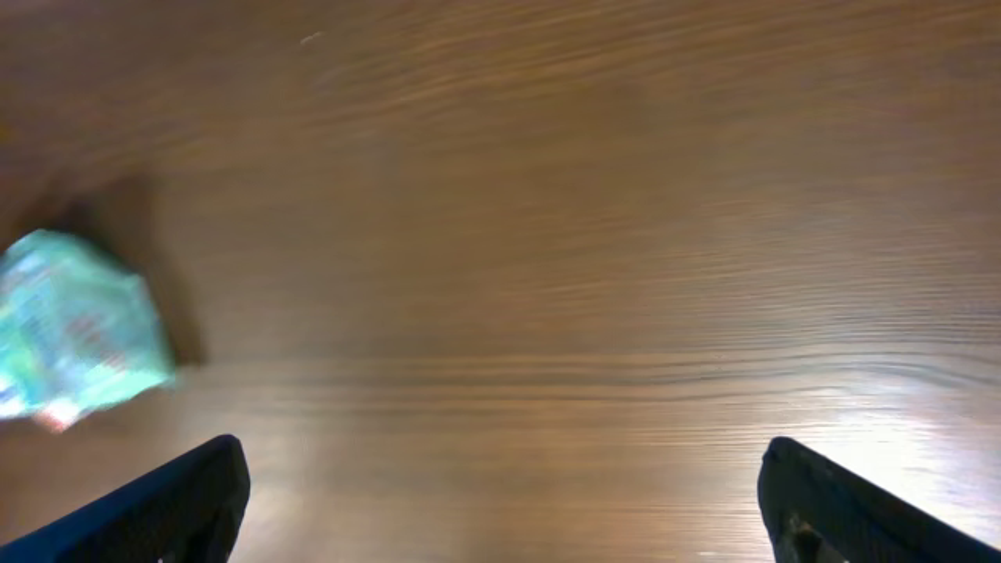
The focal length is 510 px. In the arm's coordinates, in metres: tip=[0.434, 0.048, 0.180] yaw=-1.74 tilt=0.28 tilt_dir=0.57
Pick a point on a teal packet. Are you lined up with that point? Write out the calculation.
Teal packet: at (85, 352)
Spot straight below the gripper: (565, 271)
Offset right in the image ≈ -0.280 m
Offset up in the image ≈ -0.054 m
Image right, in the arm's axes = (cos(yaw), sin(yaw)) = (cos(-1.74), sin(-1.74)) = (-0.168, -0.986)
Image up, in the arm's axes = (-sin(yaw), cos(yaw)) = (0.986, -0.168)
Move = offset right × image right + offset up × image up = -0.280 × (-0.168, -0.986) + (-0.054) × (0.986, -0.168) = (-0.006, 0.285) m
Goal = tip + move = (0.434, 0.048) + (-0.006, 0.285) = (0.428, 0.333) m
Distance to move = √((-0.006)² + 0.285²) = 0.285 m
Lined up (within 0.02 m)? 0.285 ≥ 0.02, so no
